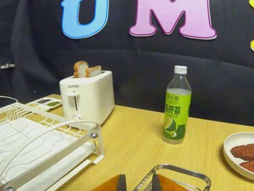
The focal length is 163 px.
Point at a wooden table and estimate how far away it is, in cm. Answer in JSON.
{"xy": [137, 144], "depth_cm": 40.0}
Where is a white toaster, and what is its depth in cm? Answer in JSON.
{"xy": [87, 96], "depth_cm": 41.0}
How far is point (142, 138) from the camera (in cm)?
43.0
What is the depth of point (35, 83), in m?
0.857
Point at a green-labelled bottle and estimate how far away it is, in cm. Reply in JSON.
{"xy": [177, 106], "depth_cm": 35.2}
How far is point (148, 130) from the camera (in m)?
0.471
